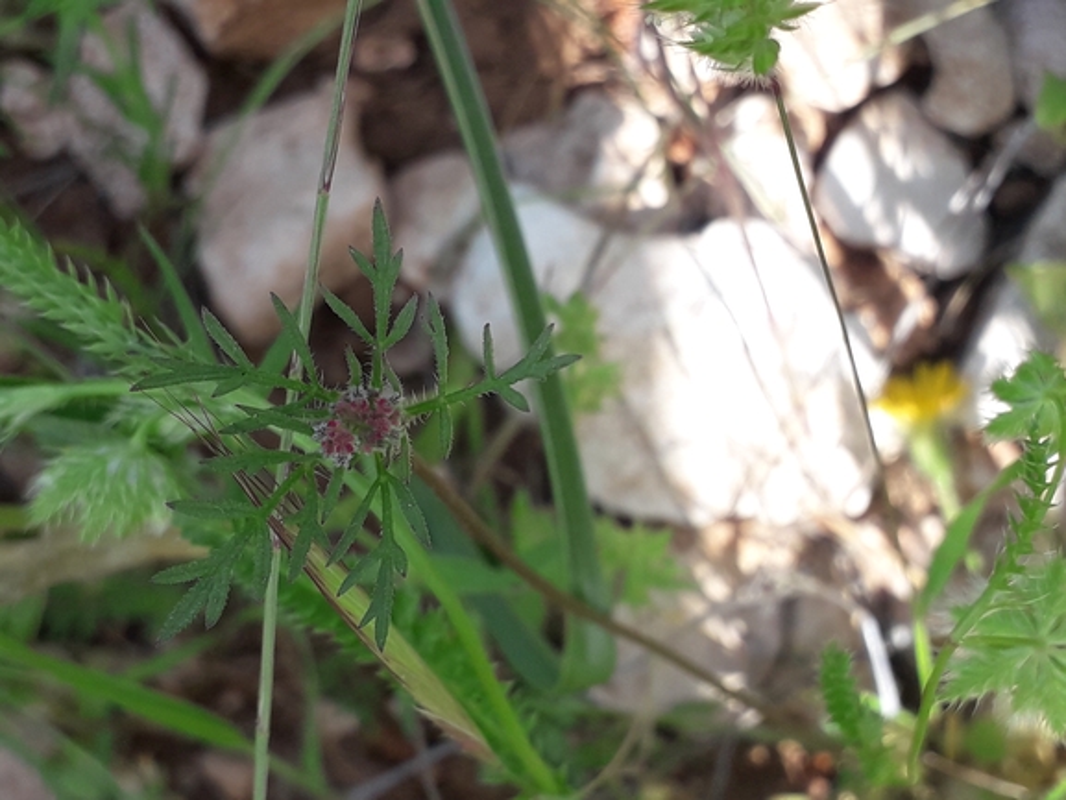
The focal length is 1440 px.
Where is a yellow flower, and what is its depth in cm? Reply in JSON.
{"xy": [924, 394], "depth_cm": 29.8}
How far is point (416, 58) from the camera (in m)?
0.341
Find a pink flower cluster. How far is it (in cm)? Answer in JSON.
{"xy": [361, 425], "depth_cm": 16.9}
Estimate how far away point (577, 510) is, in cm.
24.0
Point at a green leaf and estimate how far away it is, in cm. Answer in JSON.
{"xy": [957, 542], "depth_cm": 22.4}
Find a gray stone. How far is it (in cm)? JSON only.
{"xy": [695, 366], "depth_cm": 32.1}
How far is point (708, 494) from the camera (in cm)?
32.3
